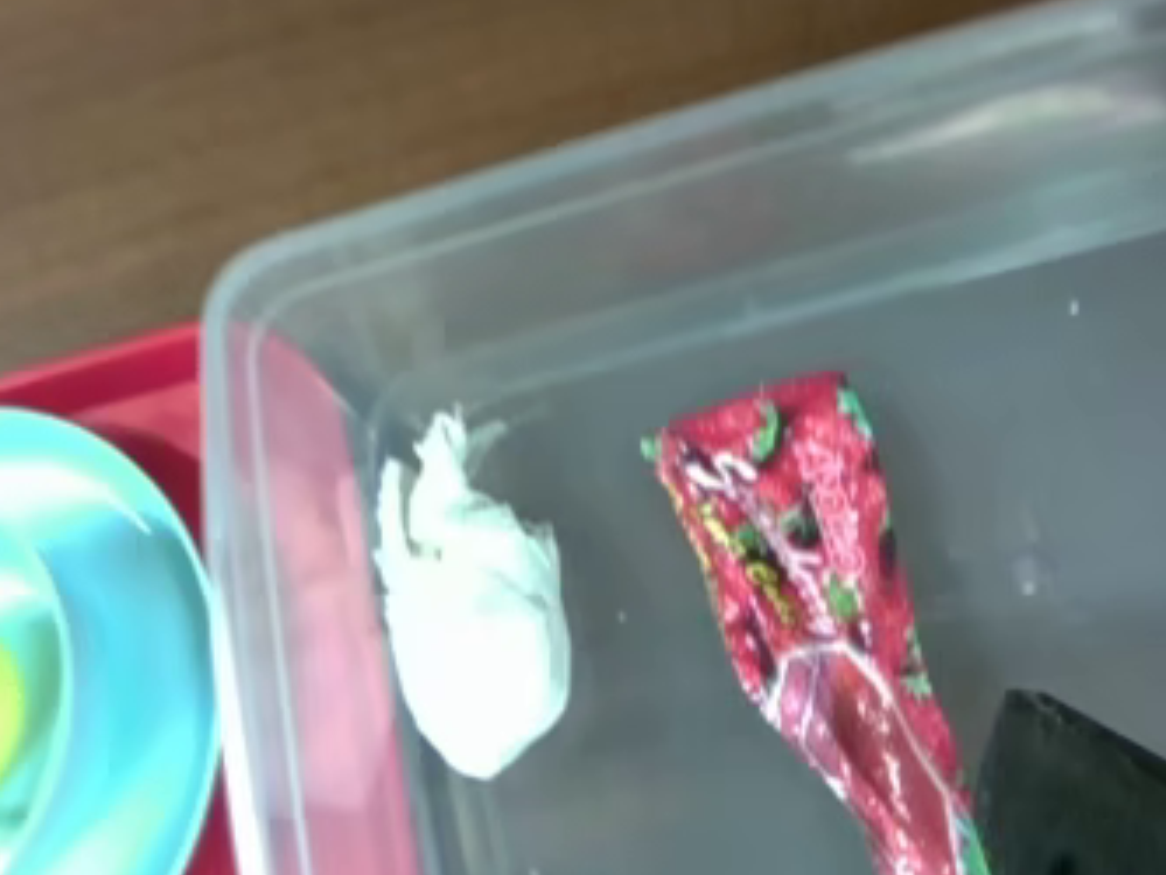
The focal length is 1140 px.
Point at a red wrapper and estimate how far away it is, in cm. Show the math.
Pixel: (838, 645)
Edge pixels: (763, 713), (919, 652)
Size in the image = √((919 − 763)² + (713 − 652)²) = 168 px
Real size ≈ 4.0 cm
Distance from the camera = focal length × real size / size in the image = 1140 × 4.0 / 168 = 27.1 cm
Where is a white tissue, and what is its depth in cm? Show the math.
Pixel: (474, 617)
Edge pixels: (439, 413), (505, 767)
Size in the image = √((505 − 439)² + (767 − 413)²) = 360 px
Real size ≈ 9.1 cm
Distance from the camera = focal length × real size / size in the image = 1140 × 9.1 / 360 = 28.8 cm
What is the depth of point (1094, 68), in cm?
23.7
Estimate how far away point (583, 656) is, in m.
0.300
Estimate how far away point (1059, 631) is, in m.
0.274
